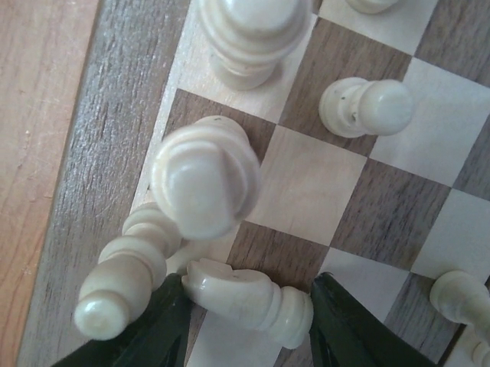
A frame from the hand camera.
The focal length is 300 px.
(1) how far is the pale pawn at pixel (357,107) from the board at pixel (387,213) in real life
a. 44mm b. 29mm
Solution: a
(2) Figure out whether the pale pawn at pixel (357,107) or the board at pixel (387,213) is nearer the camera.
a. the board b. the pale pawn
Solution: b
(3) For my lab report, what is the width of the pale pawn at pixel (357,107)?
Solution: 12mm
